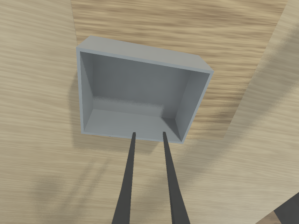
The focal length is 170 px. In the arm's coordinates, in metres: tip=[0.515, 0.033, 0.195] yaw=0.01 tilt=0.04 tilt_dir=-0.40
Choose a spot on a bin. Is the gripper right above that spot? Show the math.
Bin: at (138, 90)
Where the gripper would land: (145, 85)
Gap right in the picture ≈ -0.012 m
Gap up in the picture ≈ -0.007 m
Picture right, in the arm's axes = (cos(yaw), sin(yaw)) = (cos(0.01), sin(0.01)) = (1.000, 0.010)
Picture up, in the arm's axes = (-sin(yaw), cos(yaw)) = (-0.010, 1.000)
Move = gap right × picture right + gap up × picture up = -0.012 × (1.000, 0.010) + (-0.007) × (-0.010, 1.000) = (-0.012, -0.007) m
Target = tip + move = (0.515, 0.033) + (-0.012, -0.007) = (0.503, 0.026) m
Length of the move = √((-0.012)² + (-0.007)²) = 0.014 m
Lined up (within 0.02 m)? 0.014 < 0.02, so yes
